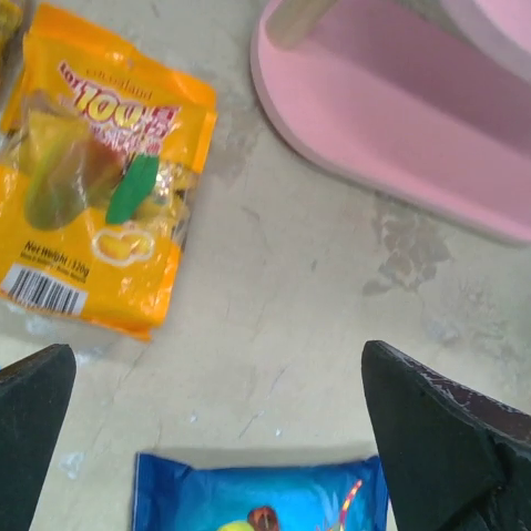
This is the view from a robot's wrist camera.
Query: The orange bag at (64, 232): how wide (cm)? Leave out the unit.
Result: 10.9
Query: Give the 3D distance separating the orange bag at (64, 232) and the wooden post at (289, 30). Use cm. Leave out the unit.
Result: 22.8
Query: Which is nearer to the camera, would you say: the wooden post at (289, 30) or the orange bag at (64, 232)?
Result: orange bag
